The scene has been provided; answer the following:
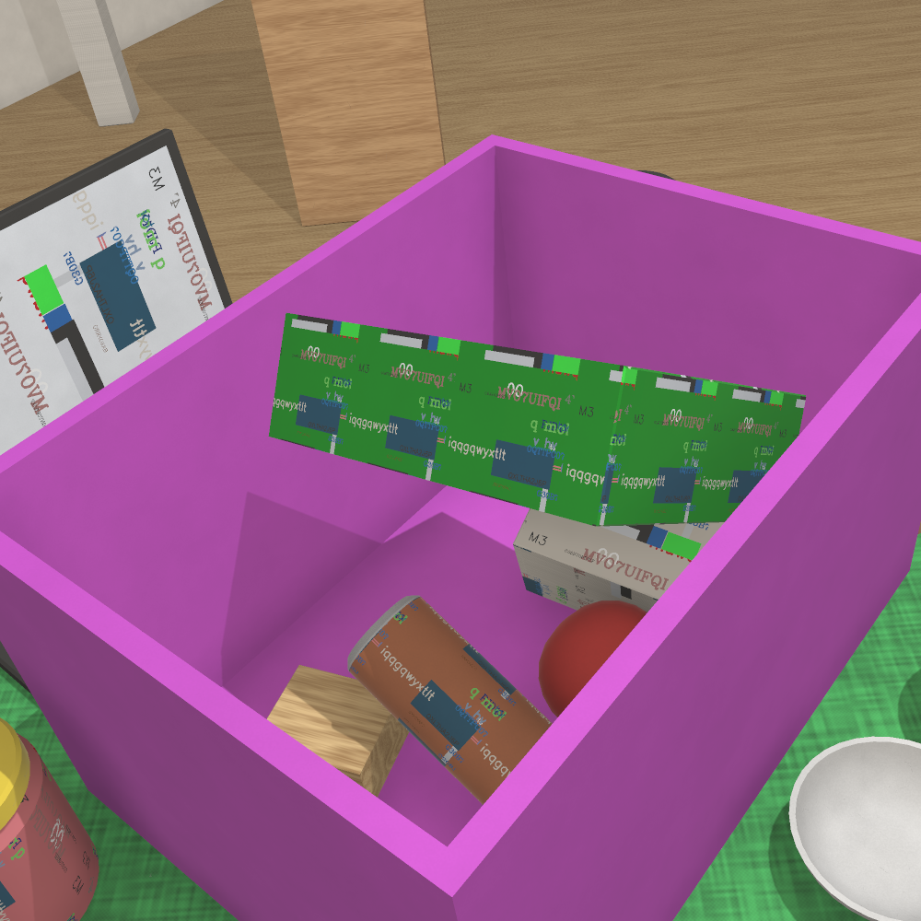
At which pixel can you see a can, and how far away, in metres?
(447, 695), 0.543 metres

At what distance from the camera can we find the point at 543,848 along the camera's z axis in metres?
0.364

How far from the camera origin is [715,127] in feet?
10.131

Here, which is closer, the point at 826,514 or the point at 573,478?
the point at 573,478

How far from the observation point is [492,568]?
2.344ft

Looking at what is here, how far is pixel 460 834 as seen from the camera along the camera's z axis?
1.101 feet

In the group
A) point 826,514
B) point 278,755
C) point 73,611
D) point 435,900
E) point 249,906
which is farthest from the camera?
point 249,906

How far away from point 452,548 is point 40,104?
357.8cm

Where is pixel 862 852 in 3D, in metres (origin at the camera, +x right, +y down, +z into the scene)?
(0.196, 0.191, 0.543)

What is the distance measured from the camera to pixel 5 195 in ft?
10.690

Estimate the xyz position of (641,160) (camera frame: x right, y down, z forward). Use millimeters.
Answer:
(486, -804, 2988)

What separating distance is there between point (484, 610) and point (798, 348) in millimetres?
242

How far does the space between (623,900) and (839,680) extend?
0.757 ft

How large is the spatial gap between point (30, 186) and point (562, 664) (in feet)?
10.345

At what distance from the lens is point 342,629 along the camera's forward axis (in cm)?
69.0

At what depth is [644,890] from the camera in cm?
47.5

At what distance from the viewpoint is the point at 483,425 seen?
0.459 m

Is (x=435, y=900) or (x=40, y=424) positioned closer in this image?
(x=435, y=900)
